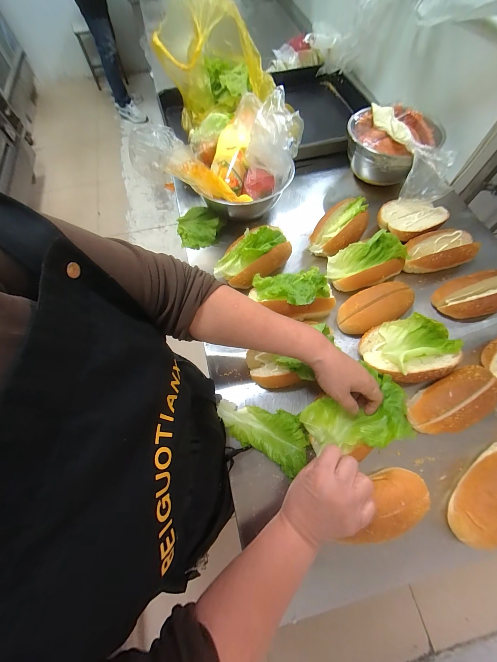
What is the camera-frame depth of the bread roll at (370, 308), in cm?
47.0
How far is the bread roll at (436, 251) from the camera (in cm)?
52.7
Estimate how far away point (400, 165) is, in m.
0.58
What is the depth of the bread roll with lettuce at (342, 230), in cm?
56.4
